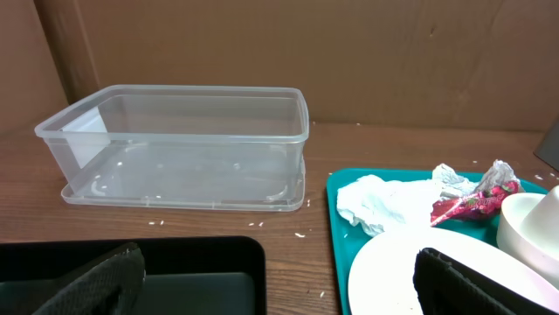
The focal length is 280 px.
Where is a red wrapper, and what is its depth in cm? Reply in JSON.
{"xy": [478, 206], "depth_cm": 32.2}
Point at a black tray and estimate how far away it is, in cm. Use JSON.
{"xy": [204, 270], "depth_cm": 28.3}
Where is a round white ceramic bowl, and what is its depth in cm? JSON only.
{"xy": [519, 204], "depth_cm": 30.5}
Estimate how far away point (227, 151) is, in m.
0.322
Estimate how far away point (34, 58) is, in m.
0.580
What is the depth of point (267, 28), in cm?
53.6
